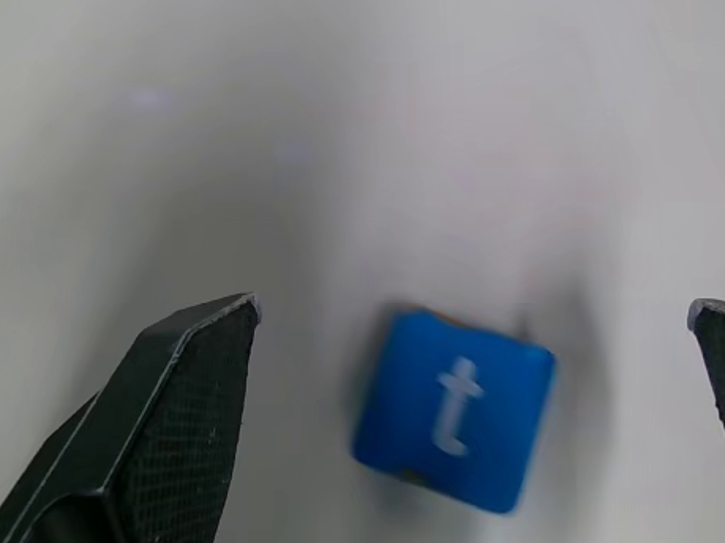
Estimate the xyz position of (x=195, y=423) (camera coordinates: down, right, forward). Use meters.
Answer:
(0.018, -0.020, 0.075)

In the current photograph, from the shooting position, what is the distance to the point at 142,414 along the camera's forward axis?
64 millimetres

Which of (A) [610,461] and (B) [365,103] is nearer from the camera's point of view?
(A) [610,461]

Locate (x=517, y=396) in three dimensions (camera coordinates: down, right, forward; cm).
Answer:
(2.4, 3.0, 11.9)

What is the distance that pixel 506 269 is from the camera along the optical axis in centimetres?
15.0

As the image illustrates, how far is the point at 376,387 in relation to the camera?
12.1cm

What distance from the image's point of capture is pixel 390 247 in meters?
0.151

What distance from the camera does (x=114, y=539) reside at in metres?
0.059

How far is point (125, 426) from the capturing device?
0.063 m

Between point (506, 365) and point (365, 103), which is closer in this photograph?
point (506, 365)

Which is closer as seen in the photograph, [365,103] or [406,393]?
[406,393]

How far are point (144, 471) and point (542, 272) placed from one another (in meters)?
0.110

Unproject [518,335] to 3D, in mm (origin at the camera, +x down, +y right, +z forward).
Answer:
(15, 36, 142)

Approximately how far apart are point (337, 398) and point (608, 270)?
0.073 metres

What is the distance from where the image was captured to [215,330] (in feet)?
0.276

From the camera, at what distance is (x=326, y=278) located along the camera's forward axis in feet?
0.478

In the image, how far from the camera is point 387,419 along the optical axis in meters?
0.117

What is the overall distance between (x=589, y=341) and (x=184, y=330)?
0.099 meters

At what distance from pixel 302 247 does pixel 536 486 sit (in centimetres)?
7.4

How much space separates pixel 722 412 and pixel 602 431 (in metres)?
0.042
